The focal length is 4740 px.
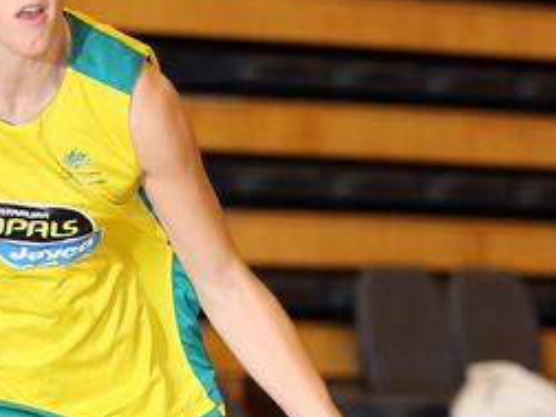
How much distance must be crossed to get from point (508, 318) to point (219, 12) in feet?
6.44

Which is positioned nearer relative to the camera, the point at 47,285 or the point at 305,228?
the point at 47,285

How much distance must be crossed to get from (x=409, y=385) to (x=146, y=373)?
30.3 feet

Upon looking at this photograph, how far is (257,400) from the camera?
17418 millimetres

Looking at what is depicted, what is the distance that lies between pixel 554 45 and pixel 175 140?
12.5 meters

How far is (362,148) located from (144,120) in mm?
11656

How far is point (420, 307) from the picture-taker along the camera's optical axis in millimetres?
17485

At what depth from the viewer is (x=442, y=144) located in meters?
19.5

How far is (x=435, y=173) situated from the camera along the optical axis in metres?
19.3

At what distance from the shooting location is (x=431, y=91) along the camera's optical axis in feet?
63.7

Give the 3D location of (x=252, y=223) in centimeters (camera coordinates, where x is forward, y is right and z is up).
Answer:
(1854, -10, -6)

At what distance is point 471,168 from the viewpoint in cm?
1956

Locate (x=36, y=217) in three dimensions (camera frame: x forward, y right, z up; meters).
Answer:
(7.63, -0.39, -0.01)

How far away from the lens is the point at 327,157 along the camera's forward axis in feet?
62.8

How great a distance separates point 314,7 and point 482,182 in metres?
1.02

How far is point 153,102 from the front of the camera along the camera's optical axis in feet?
24.9

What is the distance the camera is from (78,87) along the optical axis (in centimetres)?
758

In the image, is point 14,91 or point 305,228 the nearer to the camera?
point 14,91

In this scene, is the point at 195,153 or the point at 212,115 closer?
the point at 195,153

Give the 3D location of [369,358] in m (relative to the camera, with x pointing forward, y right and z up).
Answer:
(17.27, 0.33, -0.55)

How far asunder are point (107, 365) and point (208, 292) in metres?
0.26
